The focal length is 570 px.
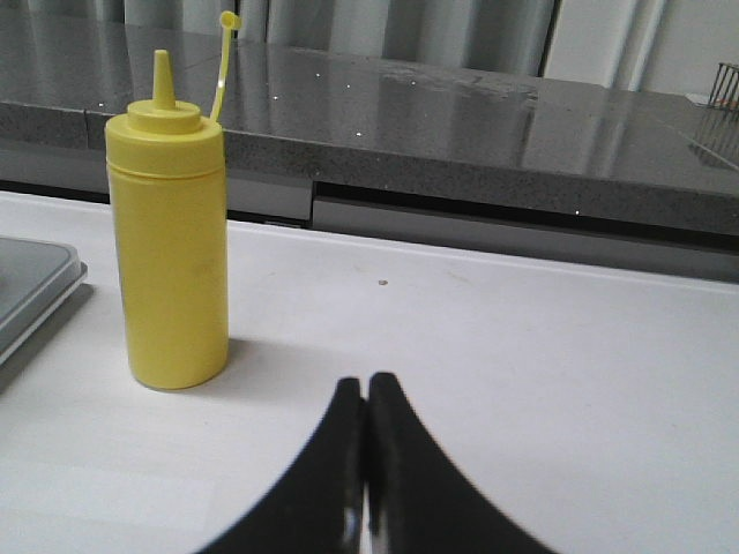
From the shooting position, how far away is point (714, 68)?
105.1cm

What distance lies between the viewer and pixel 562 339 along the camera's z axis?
1.505 ft

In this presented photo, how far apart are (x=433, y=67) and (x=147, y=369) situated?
868 millimetres

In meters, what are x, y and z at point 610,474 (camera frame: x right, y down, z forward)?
(0.143, 0.124, 0.337)

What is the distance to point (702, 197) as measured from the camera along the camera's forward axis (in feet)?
1.758

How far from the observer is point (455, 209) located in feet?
1.962

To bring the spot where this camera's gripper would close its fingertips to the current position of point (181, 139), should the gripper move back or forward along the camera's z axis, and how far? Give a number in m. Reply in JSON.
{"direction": "forward", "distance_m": 0.179}

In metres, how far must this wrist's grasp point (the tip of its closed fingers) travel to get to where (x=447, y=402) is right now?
0.274

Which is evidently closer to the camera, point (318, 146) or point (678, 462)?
point (678, 462)

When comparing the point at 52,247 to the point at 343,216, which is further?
the point at 343,216

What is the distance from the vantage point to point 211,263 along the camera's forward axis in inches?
13.16

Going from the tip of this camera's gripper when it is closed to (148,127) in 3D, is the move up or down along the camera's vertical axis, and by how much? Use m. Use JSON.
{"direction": "up", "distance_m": 0.102}

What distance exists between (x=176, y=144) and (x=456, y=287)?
0.299 metres

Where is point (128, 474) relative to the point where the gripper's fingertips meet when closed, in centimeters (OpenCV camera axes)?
(-12.8, 7.9, 18.5)

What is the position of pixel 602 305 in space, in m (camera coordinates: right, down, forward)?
(0.212, 0.037, 0.514)

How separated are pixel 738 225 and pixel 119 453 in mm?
555

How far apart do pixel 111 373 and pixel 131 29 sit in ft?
2.936

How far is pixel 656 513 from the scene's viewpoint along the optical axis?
1.033 ft

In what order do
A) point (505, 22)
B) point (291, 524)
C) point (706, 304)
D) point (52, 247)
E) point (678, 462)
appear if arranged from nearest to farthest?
point (291, 524) → point (678, 462) → point (52, 247) → point (706, 304) → point (505, 22)

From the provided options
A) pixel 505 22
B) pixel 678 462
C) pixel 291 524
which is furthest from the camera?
pixel 505 22

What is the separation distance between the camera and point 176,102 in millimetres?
320

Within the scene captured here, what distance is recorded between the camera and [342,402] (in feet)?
0.327

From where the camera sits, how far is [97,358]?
37.9 centimetres

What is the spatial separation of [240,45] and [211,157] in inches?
31.83

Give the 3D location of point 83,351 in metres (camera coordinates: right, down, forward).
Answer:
(-0.190, 0.059, 0.385)

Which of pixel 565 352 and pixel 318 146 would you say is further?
pixel 318 146

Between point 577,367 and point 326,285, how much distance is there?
0.214m
